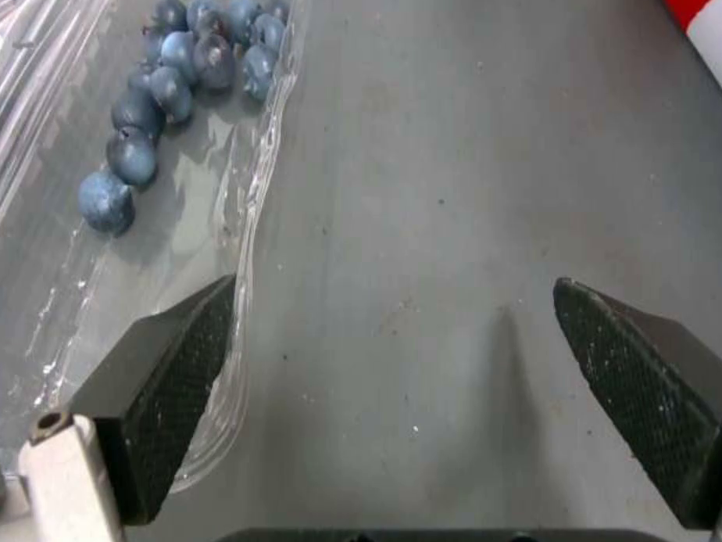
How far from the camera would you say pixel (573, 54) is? 20.4 cm
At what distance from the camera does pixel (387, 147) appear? 18.0 cm
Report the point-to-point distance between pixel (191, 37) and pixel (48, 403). 13.3 cm
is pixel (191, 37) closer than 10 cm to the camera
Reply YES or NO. NO
